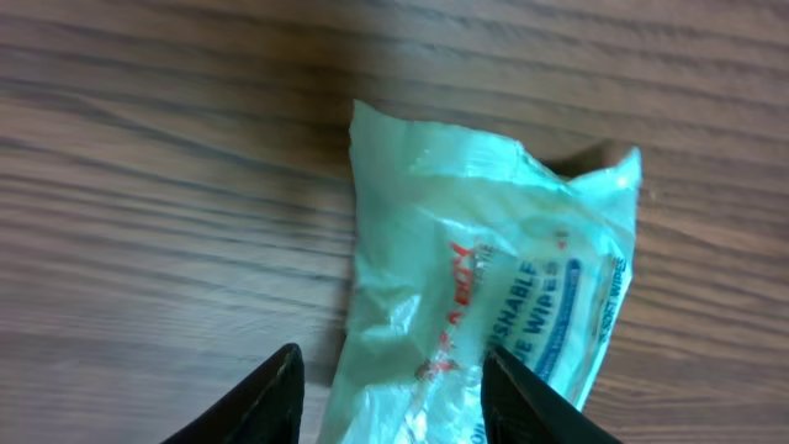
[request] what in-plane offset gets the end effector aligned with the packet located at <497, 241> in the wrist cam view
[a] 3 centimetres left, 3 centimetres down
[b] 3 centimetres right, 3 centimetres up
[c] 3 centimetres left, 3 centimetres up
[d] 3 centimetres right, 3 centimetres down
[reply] [b]
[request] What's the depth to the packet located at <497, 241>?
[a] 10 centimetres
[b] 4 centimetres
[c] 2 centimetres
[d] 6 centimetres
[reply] [a]
